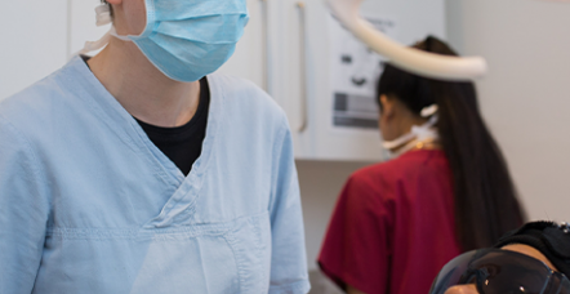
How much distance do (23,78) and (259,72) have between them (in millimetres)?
637

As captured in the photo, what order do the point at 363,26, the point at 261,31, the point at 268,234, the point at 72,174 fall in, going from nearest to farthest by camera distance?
the point at 363,26 → the point at 72,174 → the point at 268,234 → the point at 261,31

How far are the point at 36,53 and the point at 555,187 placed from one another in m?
1.55

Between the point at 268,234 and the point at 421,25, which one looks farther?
the point at 421,25

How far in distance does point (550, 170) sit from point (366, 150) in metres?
0.57

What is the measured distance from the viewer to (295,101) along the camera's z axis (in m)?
2.16

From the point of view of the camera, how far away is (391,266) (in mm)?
1817

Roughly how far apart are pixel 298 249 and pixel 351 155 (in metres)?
0.97

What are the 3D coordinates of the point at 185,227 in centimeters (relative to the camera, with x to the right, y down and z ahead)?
(-15, 12, 112)

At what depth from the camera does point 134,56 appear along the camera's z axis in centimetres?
113

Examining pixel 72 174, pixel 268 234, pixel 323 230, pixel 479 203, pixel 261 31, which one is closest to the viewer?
pixel 72 174

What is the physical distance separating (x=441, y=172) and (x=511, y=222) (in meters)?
0.20

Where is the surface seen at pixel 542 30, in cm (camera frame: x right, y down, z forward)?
(81, -37, 237)

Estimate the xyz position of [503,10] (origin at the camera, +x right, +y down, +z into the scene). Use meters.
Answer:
(0.72, -0.45, 2.50)

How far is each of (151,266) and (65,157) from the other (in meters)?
0.19

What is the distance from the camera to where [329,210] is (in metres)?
2.60

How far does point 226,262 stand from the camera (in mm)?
1137

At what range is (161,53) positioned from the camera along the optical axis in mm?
1089

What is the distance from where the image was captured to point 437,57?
76 centimetres

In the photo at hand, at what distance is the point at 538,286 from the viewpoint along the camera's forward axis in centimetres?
103

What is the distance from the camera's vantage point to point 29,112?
3.42 feet

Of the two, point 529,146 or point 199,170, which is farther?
point 529,146
